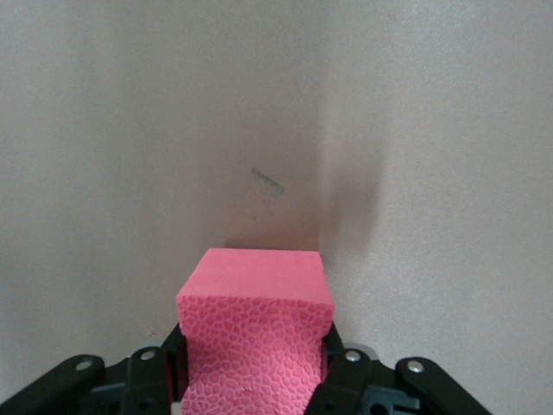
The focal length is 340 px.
In camera coordinates, the pebbly red foam cube @ (255, 341) has a depth of 4.9 inches.
In camera coordinates, point (286, 359) has a depth of 5.0 inches.
In camera coordinates, point (211, 103) has a depth of 6.7 inches.
In camera coordinates, point (228, 73) has a depth of 6.6 inches.
In camera coordinates, point (435, 92) has a depth of 6.1 inches.
In camera coordinates, point (367, 105) has a depth of 6.3 inches.
The range from the camera to point (522, 99) is 6.0 inches.
